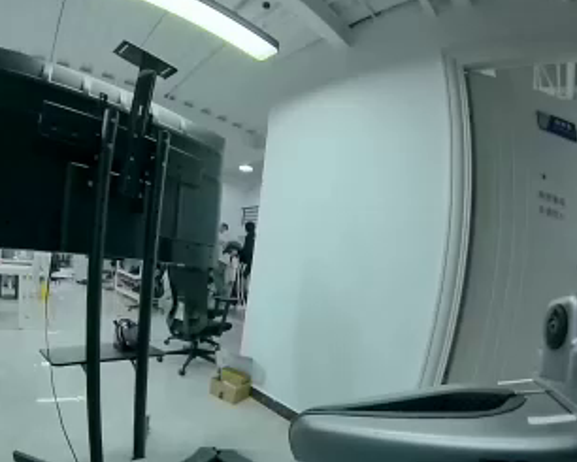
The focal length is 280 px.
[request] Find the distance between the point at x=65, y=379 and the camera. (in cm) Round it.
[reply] Around 144 cm.
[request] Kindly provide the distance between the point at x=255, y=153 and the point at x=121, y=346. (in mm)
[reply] Best guess: 3683 mm.
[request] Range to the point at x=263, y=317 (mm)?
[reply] Roughly 2047 mm.
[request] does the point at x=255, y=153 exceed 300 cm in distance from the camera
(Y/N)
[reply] Y.
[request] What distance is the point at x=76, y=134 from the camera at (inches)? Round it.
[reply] 29 in.
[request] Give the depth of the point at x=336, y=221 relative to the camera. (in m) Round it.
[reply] 1.85 m, roughly.
